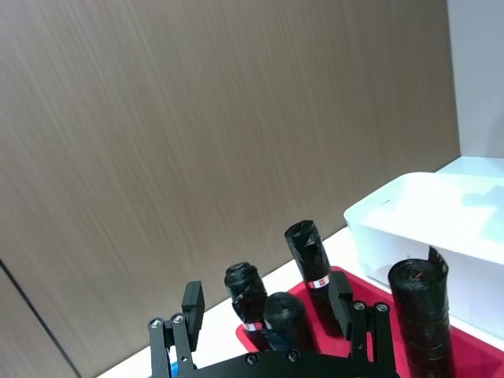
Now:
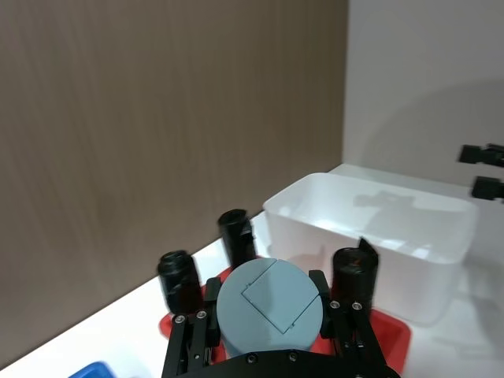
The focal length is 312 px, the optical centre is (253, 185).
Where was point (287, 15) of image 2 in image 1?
[359, 11]
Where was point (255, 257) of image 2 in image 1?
[327, 268]
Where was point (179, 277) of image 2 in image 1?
[242, 287]
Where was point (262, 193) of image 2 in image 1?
[356, 200]
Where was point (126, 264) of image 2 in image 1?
[221, 275]
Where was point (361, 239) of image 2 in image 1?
[431, 249]
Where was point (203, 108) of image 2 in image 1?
[278, 124]
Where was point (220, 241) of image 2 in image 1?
hidden
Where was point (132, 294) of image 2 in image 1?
[229, 302]
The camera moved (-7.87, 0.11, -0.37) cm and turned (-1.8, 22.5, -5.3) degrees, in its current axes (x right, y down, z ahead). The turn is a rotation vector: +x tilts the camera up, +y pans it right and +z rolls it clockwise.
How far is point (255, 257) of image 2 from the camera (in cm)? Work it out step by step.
In image 1: (327, 268)
Lens distortion: small
With the camera's turn undone = (327, 268) rotated by (1.8, -22.5, 5.3) degrees = (195, 257)
Parallax in x = 195 - 255 = -60 px
Pixels from centre = 195 - 253 = -58 px
Depth = (focal length × move right - pixels from centre × move ahead) / parallax = (312 × (-7.87) - (-58) × (-0.37)) / (-60) = (-2455.44 - 21.46) / (-60) = -2476.9 / (-60) = 41.3 cm
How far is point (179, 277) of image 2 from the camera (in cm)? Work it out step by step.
In image 1: (242, 287)
Lens distortion: small
With the camera's turn undone = (242, 287) rotated by (1.8, -22.5, 5.3) degrees = (101, 279)
Parallax in x = 101 - 179 = -78 px
Pixels from centre = 101 - 253 = -152 px
Depth = (focal length × move right - pixels from centre × move ahead) / parallax = (312 × (-7.87) - (-152) × (-0.37)) / (-78) = (-2455.44 - 56.24) / (-78) = -2511.68 / (-78) = 32.2 cm
